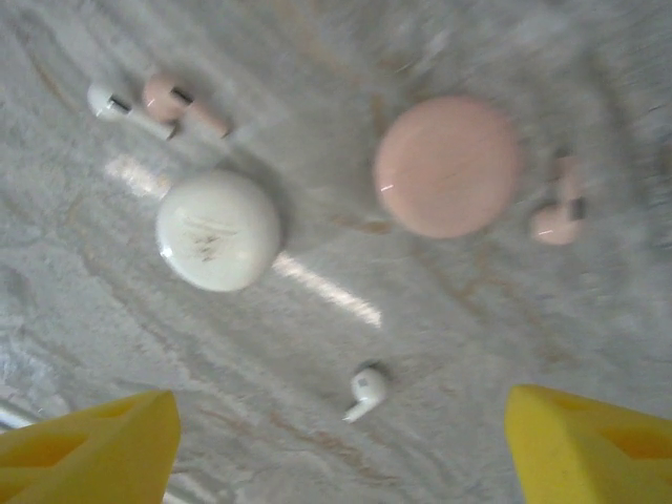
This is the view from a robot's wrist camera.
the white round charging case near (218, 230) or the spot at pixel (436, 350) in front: white round charging case near (218, 230)
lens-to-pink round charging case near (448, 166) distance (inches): 5
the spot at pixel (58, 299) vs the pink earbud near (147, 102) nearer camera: pink earbud near (147, 102)
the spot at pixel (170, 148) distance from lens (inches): 7
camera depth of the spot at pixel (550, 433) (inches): 3
